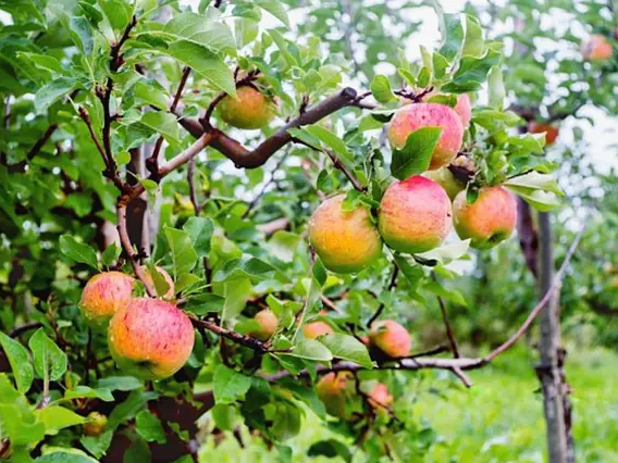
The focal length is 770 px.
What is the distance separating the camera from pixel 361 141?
0.87 meters

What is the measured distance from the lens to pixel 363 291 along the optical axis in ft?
4.10

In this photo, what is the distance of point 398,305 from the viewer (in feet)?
4.59

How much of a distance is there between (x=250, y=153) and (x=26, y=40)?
1.17ft

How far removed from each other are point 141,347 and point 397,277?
55 centimetres

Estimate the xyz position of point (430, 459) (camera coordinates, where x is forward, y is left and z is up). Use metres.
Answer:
(1.71, -0.27, -0.51)

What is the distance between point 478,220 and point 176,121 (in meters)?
0.36

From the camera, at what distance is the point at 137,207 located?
1020 millimetres

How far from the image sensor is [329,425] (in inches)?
54.7

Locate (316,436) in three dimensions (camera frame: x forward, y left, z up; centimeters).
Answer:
(356, -3, -95)

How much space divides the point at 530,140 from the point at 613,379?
651 centimetres

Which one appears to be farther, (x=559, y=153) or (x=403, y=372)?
(x=559, y=153)

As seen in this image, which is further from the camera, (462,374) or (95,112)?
(462,374)

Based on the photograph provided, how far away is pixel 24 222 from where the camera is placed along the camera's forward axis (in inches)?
55.6

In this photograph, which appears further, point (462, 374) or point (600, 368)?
point (600, 368)

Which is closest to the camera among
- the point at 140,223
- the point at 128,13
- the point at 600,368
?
the point at 128,13

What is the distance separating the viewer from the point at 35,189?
1.23 metres

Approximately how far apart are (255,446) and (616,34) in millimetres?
2282

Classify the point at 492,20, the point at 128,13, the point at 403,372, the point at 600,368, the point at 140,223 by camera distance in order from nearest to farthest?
the point at 128,13
the point at 140,223
the point at 403,372
the point at 492,20
the point at 600,368

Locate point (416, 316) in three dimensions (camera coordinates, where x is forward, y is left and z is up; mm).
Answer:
(8314, -1164, -928)

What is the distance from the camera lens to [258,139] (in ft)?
5.27

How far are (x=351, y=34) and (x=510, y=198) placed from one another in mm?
1149

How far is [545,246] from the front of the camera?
182 centimetres
